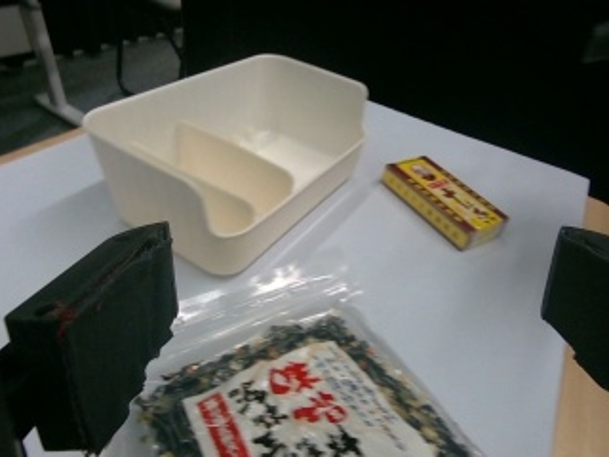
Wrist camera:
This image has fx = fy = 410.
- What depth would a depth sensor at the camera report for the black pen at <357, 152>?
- I can't find the black pen in this picture.
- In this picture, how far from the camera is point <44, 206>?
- Depth: 360 mm.
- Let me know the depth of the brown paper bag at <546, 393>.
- No brown paper bag in view, so I can't say.
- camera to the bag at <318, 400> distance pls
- 222 mm.
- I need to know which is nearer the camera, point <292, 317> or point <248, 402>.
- Point <248, 402> is the nearer one.
